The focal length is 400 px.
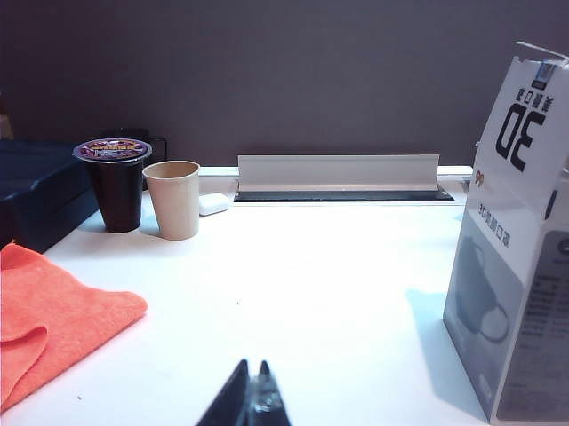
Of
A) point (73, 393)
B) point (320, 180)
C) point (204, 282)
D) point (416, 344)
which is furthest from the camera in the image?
point (320, 180)

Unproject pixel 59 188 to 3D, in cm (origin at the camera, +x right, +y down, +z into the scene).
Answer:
(-30.9, -3.4, 53.9)

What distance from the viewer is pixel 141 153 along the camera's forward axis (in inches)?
21.26

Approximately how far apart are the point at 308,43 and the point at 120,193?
39.4 centimetres

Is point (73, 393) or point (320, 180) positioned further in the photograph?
point (320, 180)

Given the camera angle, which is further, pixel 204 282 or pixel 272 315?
pixel 204 282

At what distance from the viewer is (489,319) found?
0.969 feet

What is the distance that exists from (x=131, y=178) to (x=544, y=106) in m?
0.465

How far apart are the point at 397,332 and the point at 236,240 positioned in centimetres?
25.5

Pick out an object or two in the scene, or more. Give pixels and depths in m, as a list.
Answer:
- mask box [520, 257]: 0.251 m
- paper cup [174, 199]: 0.518 m
- dark lidded cup [113, 182]: 0.523 m
- orange cloth [53, 311]: 0.401 m

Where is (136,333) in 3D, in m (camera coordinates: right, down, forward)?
(-0.147, 0.112, 0.382)

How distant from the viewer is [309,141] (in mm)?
758

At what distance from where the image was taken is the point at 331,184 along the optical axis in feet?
2.466

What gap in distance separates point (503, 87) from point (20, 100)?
77.2 cm

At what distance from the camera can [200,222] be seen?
605 millimetres

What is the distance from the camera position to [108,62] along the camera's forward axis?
0.693 metres

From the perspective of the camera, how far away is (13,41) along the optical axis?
0.675 m

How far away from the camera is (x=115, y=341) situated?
37.1cm
